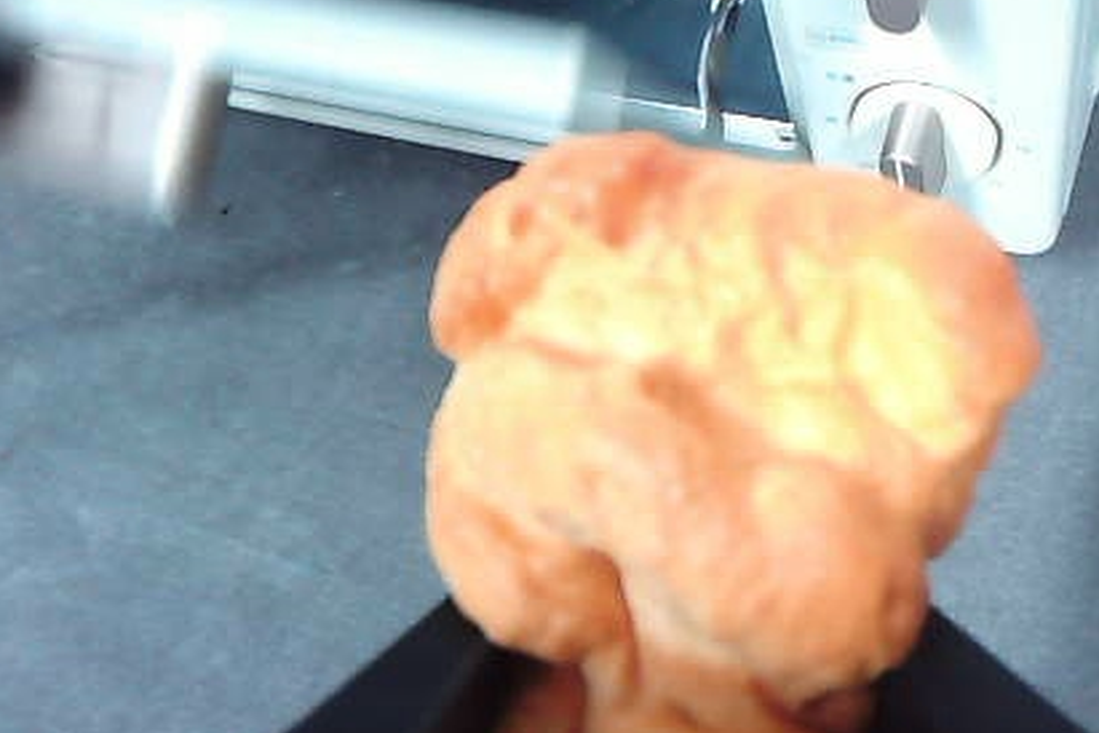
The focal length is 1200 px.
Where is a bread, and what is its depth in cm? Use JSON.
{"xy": [742, 373], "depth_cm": 9.2}
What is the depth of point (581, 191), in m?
0.099
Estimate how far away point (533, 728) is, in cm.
9.4
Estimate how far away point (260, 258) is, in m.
0.422
